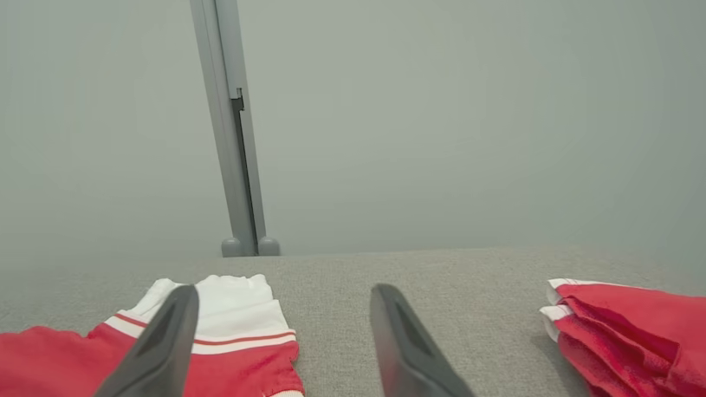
- What depth does the camera see pixel (353, 168) at, in inches?
- Roughly 29 in.
- What depth does the camera see pixel (281, 96) at, in inches?
- Roughly 28 in.
- What depth does the camera see pixel (306, 21) at, in inches?
- Roughly 26 in.
- What depth does the camera see pixel (375, 84) at, in inches?
- Roughly 28 in.
- What depth does the camera see pixel (7, 356) at, in inches?
- Roughly 11 in.
